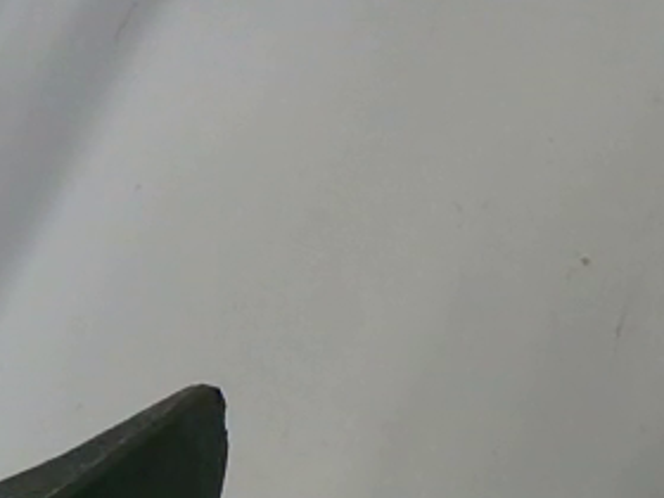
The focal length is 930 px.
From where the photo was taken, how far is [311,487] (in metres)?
0.418

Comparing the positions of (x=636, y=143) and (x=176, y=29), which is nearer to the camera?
(x=636, y=143)

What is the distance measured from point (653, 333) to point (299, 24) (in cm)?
27.5

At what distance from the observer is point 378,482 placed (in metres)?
0.405

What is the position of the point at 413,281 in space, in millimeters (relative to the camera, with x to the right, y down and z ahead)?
(39, 15, 440)

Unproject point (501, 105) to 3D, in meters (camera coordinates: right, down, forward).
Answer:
(0.085, -0.071, 0.461)

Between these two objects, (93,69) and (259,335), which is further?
(93,69)

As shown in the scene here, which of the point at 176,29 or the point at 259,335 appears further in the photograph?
the point at 176,29

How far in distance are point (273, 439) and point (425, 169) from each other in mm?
150

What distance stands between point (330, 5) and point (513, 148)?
15.3 centimetres

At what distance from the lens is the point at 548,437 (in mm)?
380

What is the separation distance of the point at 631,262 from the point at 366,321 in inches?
5.01

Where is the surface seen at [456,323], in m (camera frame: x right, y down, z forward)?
(0.057, 0.034, 0.421)

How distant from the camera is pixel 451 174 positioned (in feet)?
1.496

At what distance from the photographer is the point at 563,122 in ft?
1.449

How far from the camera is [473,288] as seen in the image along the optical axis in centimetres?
42.5

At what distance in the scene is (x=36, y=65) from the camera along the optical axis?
2.034 feet

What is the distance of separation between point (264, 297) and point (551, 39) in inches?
7.64

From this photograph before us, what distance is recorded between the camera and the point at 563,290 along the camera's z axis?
0.405m

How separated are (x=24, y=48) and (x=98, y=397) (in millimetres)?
255

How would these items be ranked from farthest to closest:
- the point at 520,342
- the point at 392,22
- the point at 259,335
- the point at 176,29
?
the point at 176,29 > the point at 392,22 > the point at 259,335 > the point at 520,342

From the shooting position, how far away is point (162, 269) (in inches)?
20.00

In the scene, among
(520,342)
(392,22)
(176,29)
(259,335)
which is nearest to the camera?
(520,342)
